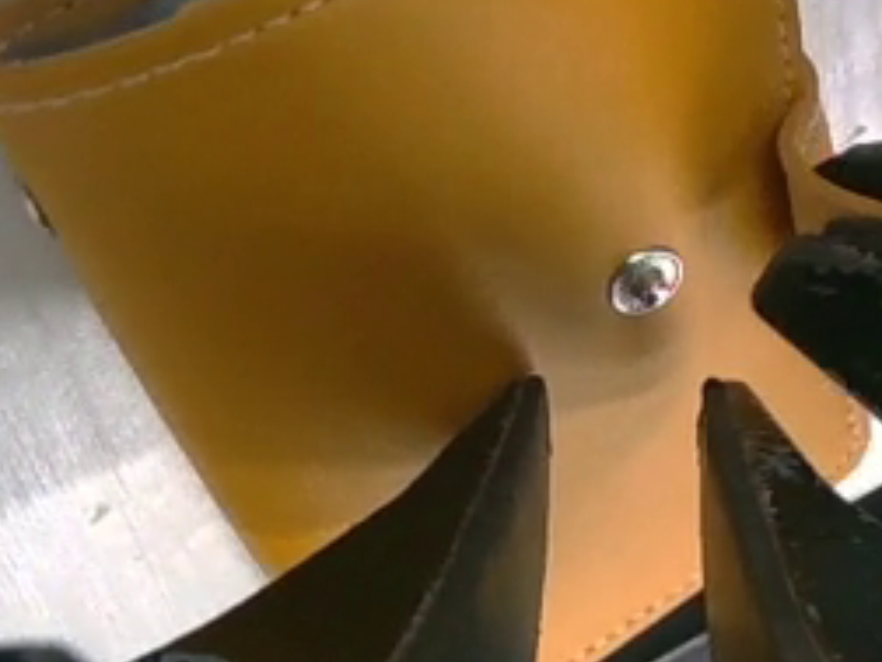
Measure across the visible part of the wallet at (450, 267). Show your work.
Real span: about 7.7 cm
Edge pixels: (151, 395), (817, 110)
Span in pixels = sqrt((817 - 151)^2 + (395 - 110)^2) = 724 px
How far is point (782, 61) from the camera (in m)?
0.15
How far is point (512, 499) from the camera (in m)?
0.12
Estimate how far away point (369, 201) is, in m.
0.13
